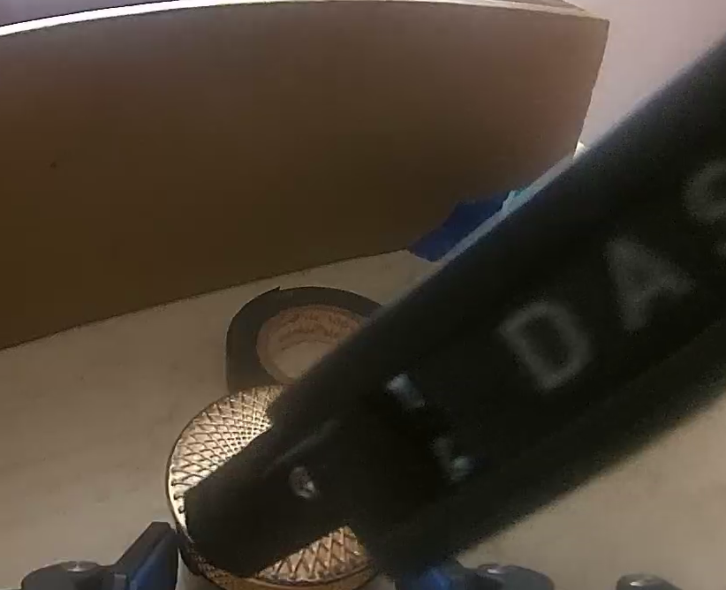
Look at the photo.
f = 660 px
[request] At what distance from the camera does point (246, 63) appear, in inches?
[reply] 8.4 in
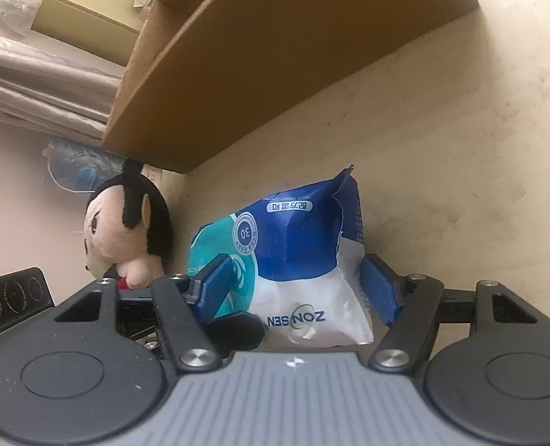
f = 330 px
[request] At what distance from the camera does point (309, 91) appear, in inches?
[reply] 9.2 in
